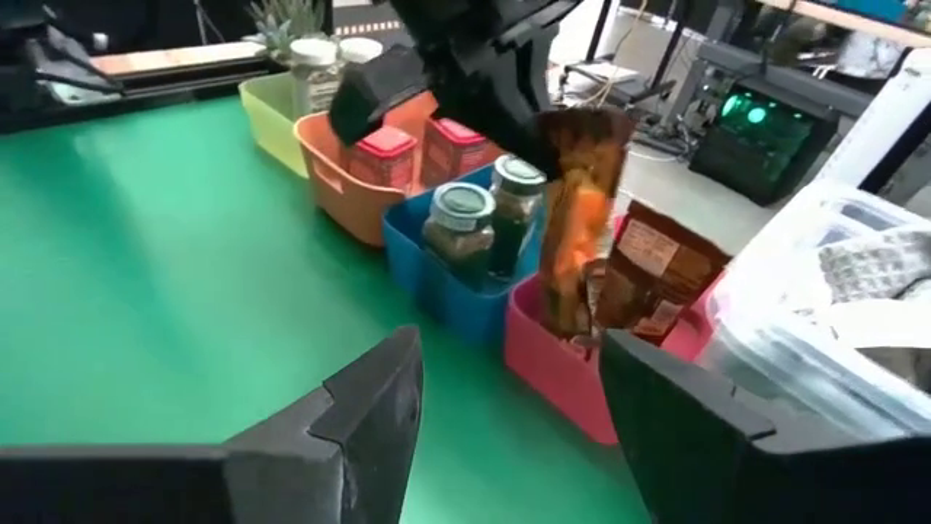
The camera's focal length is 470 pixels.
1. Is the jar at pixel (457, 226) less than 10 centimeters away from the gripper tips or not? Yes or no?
No.
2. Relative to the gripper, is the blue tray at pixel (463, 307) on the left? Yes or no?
Yes.
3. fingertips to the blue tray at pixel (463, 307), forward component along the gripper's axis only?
22 centimeters.
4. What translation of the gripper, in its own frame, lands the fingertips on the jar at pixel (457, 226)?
2 centimeters to the left; 4 centimeters down; 22 centimeters forward.
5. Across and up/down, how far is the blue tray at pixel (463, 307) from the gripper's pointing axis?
2 centimeters to the left; 10 centimeters down.
